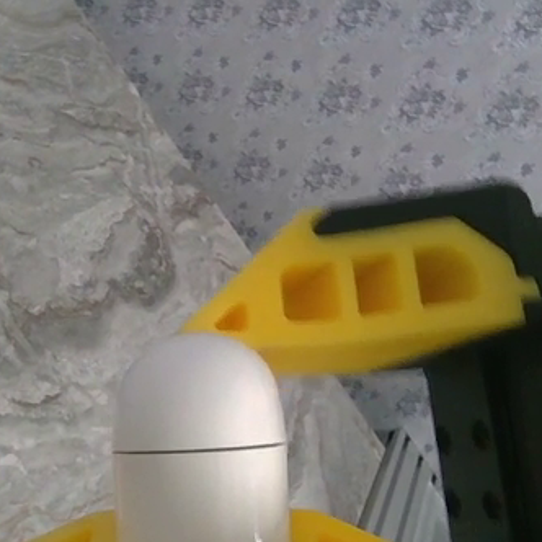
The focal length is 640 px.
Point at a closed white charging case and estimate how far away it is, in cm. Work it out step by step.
Position in the image: (201, 523)
Edge pixels: (117, 520), (290, 510)
Span in the image = sqrt((290 - 117)**2 + (520 - 510)**2) = 173 px
True span ~ 2.0 cm
Depth = focal length * true span / span in the image = 640 * 2.0 / 173 = 7.4 cm
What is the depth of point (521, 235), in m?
0.117
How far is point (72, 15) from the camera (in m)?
0.701
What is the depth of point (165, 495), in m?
0.069
